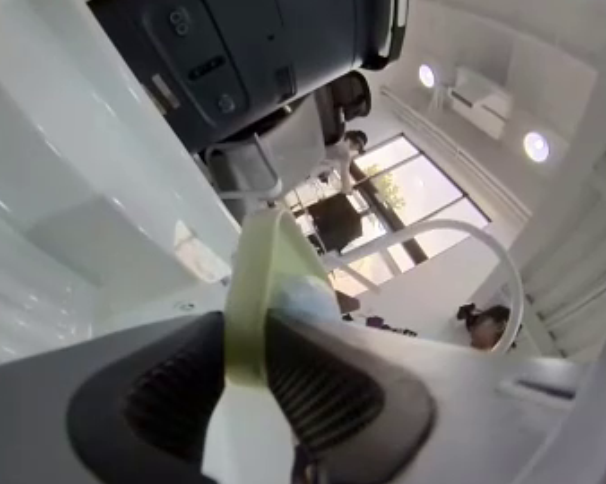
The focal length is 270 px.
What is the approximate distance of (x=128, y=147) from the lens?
0.174 metres

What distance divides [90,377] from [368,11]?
753 millimetres

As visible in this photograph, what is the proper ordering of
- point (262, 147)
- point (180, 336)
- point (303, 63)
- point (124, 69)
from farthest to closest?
point (262, 147)
point (303, 63)
point (124, 69)
point (180, 336)

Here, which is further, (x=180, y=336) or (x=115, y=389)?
(x=180, y=336)

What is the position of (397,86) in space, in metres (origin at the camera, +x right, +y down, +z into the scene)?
(2.594, -3.822, 6.282)

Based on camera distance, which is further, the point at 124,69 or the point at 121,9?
the point at 121,9

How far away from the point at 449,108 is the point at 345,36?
22.562 ft

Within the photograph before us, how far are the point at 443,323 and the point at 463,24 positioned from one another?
552.1 centimetres

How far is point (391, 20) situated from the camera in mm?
500

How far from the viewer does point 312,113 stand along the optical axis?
3.740 ft

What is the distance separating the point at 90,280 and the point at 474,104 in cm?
661.3

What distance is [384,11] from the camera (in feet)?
1.611

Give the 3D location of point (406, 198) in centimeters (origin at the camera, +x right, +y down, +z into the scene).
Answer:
(234.6, -92.7, 612.3)

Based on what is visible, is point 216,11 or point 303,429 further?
point 216,11

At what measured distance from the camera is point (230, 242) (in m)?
0.336

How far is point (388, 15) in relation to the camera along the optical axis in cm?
49.3

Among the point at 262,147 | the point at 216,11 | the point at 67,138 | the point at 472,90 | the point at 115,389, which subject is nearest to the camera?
the point at 115,389

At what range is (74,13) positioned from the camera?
96mm

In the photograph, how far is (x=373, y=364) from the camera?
72 millimetres

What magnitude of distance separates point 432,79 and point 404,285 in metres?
4.514

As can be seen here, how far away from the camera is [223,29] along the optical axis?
396mm

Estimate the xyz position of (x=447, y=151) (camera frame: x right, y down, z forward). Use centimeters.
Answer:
(339.9, -192.8, 591.6)

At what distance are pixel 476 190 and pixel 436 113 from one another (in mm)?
2009
